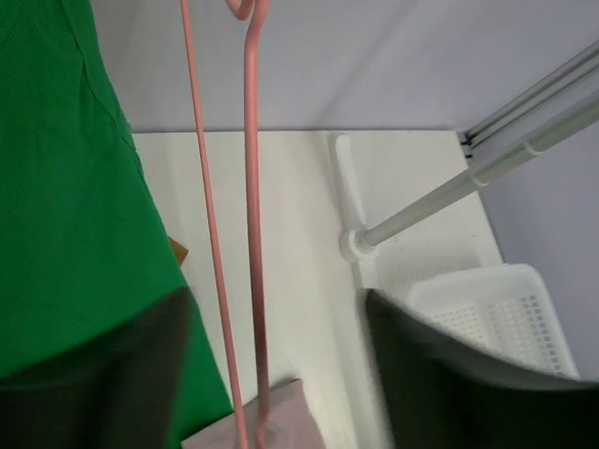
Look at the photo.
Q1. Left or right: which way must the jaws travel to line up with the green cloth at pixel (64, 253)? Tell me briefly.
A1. The answer is left.

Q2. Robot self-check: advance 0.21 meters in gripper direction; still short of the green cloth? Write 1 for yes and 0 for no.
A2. 0

